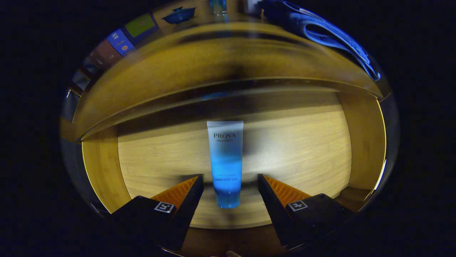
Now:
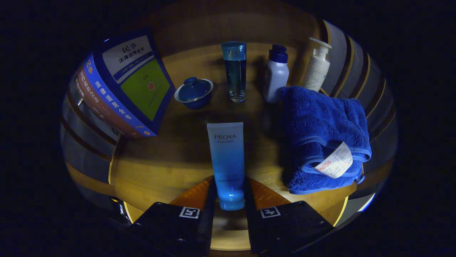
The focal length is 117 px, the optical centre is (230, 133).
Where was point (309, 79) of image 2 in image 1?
out of view
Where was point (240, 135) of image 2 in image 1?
moved
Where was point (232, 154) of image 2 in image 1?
moved
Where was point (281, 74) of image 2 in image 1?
out of view
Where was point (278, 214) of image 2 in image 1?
on the gripper
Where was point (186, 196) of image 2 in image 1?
on the gripper
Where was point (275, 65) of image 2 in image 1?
out of view
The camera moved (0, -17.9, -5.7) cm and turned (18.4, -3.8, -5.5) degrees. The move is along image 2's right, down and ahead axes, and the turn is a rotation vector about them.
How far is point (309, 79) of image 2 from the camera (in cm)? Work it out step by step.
Same point in image 1: out of view, so can't triangulate
Depth ≈ 16.7 cm
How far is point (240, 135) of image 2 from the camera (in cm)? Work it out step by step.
Same point in image 1: it moved, so can't triangulate
Depth ≈ 11.1 cm
